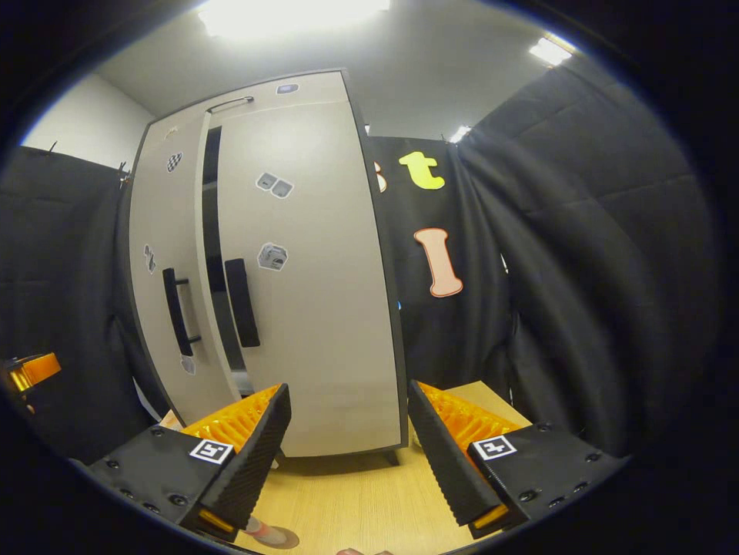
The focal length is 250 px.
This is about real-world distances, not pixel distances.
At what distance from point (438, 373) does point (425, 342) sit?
6.36 inches

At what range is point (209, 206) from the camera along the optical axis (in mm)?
296

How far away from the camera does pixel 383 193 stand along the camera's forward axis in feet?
3.192

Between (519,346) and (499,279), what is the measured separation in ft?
1.103

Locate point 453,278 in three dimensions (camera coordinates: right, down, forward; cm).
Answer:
(33.8, 0.4, 94.1)

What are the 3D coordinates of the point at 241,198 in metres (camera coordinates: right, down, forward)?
(-0.180, -0.131, 0.300)

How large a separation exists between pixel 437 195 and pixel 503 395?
3.501 ft

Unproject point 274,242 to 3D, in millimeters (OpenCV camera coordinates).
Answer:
(-130, -56, 317)

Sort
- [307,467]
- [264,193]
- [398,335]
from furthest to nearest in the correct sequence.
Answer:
[307,467], [398,335], [264,193]

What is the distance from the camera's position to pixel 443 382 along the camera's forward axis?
870 mm

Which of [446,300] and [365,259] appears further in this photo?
[446,300]

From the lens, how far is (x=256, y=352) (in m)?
0.315

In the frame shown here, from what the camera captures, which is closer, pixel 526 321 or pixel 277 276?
pixel 277 276

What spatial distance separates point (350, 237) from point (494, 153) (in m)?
1.008

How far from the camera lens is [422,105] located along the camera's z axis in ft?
3.687

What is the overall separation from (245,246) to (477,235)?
0.995 metres

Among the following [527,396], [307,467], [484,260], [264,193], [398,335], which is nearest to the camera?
[264,193]

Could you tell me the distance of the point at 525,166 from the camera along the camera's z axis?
2.435ft

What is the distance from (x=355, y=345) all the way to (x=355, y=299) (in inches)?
3.17

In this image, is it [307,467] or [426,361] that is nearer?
[307,467]

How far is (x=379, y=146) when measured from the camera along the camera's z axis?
1069mm

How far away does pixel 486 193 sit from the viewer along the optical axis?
1.015 m

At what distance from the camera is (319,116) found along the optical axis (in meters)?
0.330
